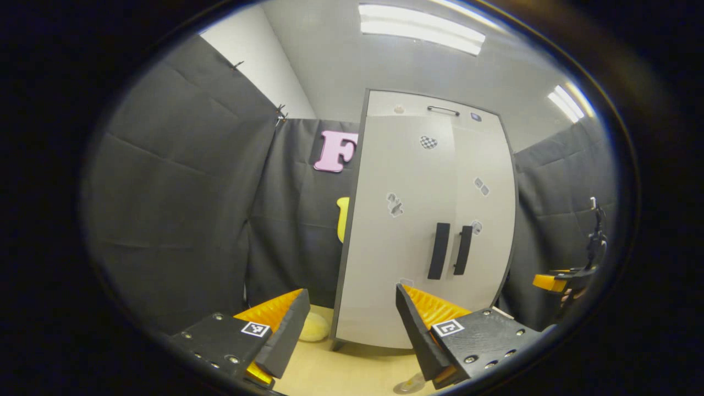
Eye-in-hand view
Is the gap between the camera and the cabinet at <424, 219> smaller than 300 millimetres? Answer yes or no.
No

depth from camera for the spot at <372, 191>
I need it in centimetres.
46.1 centimetres

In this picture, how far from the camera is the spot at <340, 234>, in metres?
0.960 metres

